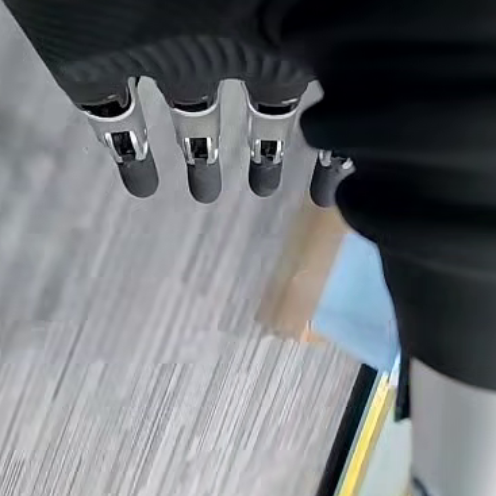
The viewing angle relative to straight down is 55°.
